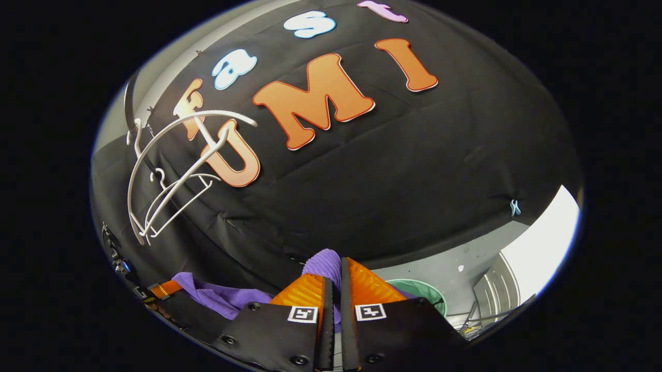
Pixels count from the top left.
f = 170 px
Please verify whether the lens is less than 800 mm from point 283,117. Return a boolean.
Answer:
True
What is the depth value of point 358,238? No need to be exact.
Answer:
Estimated at 888 mm.
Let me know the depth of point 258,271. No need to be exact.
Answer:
Looks like 791 mm.
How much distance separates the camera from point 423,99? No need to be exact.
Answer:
Roughly 487 mm.
